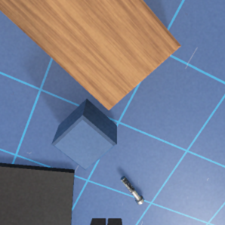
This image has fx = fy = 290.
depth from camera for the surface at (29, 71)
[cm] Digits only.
16.6
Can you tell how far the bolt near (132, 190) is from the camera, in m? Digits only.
0.196
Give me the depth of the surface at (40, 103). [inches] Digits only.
6.9
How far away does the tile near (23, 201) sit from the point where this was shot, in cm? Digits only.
20.2
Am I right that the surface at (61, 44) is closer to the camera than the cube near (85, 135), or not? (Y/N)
Y
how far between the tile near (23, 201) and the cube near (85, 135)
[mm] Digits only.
84
